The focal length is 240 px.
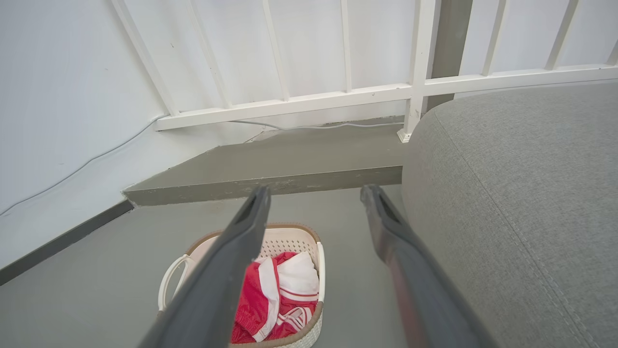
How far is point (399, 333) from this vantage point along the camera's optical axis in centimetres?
42.5

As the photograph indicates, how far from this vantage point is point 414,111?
29.29 inches

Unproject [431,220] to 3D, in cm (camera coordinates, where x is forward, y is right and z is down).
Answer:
(36.5, 19.0, 7.5)

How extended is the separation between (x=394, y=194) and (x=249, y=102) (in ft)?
2.232

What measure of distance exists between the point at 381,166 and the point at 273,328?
0.502 m

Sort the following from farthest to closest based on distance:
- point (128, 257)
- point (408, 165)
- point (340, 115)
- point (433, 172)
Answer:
point (340, 115)
point (128, 257)
point (408, 165)
point (433, 172)

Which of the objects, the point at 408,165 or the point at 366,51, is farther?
the point at 366,51

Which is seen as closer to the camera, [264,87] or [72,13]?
[72,13]

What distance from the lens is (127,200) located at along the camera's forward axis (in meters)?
0.832

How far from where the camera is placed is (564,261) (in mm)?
186

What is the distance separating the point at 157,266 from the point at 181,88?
576mm

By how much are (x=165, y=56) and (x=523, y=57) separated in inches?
44.91

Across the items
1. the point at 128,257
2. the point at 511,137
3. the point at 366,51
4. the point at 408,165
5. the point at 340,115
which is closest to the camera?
the point at 511,137

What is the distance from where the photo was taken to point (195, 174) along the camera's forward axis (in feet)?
2.722

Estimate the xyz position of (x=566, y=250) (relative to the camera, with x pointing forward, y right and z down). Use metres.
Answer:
(0.190, 0.219, 0.067)

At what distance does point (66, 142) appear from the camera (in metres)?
0.657

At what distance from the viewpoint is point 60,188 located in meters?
0.687

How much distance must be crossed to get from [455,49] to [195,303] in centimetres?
103.0

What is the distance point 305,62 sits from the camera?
0.907 meters

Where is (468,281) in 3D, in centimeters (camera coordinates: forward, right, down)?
(25.4, 17.5, 12.1)

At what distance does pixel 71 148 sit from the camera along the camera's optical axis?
2.196ft

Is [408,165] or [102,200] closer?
[408,165]

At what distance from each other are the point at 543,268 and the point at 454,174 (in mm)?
151
